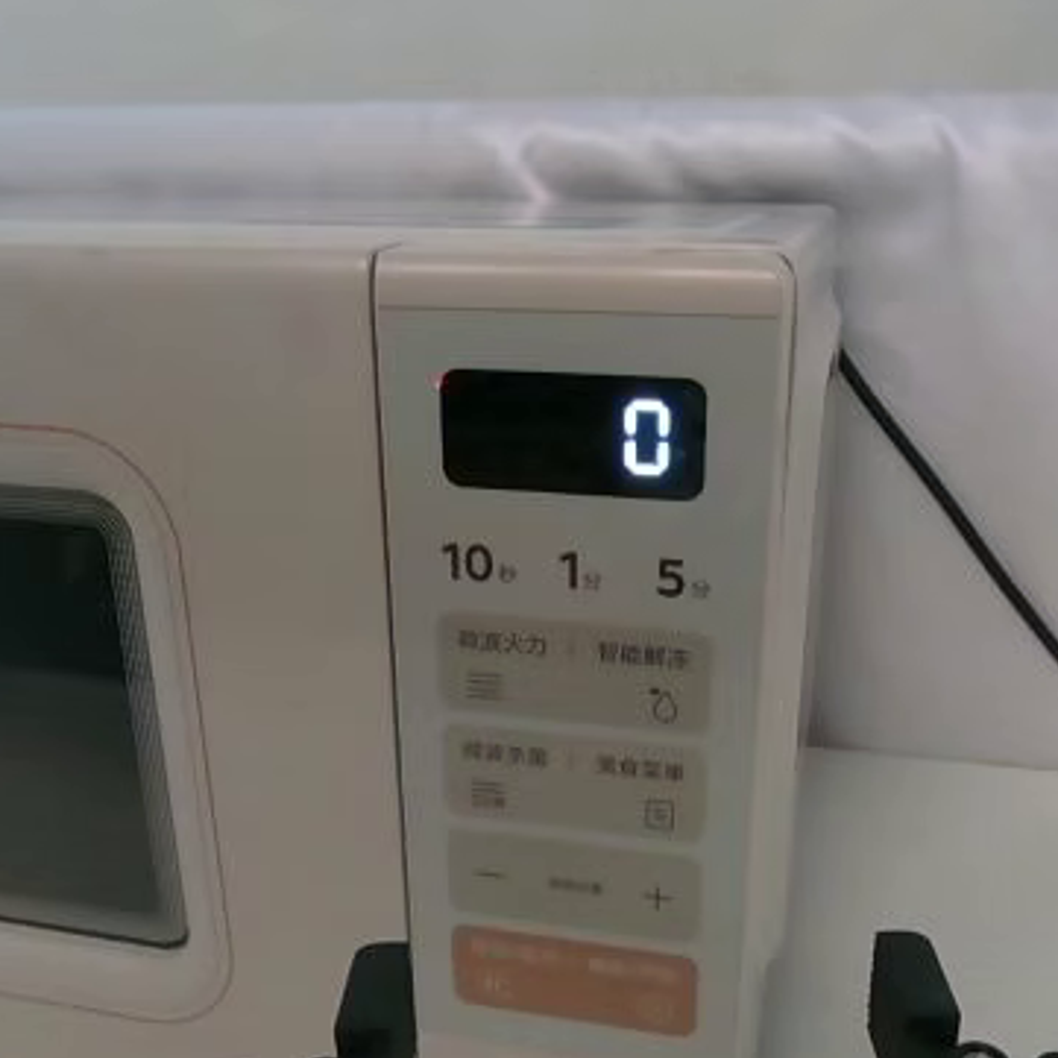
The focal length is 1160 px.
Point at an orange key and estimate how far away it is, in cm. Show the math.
Pixel: (575, 992)
Edge pixels: (451, 960), (695, 999)
Size in the image = √((695 − 451)² + (999 − 960)²) = 247 px
Actual size ≈ 5.8 cm
Depth = focal length × actual size / size in the image = 1160 × 5.8 / 247 = 27.2 cm
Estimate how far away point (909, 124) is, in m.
0.460
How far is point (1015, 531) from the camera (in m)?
0.509
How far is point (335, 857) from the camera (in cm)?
27.3
